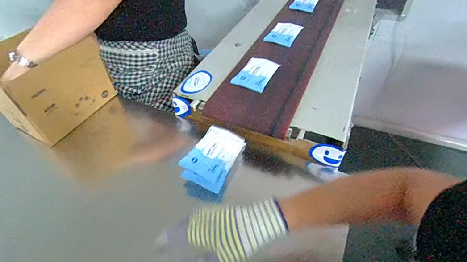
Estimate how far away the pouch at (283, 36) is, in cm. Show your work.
Edges: (263, 40), (303, 27)
Real size ≈ 14.2 cm
Apparent size = sqrt((303 - 263)^2 + (40 - 27)^2) = 42 px
Focal length ≈ 270 px
Distance from the camera = focal length * real size / apparent size = 270 * 14.2 / 42 = 91.3 cm
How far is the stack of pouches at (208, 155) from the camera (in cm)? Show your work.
Edges: (226, 129), (195, 183)
Real size ≈ 13.6 cm
Apparent size = sqrt((226 - 195)^2 + (183 - 129)^2) = 62 px
Distance from the camera = focal length * real size / apparent size = 270 * 13.6 / 62 = 59.2 cm
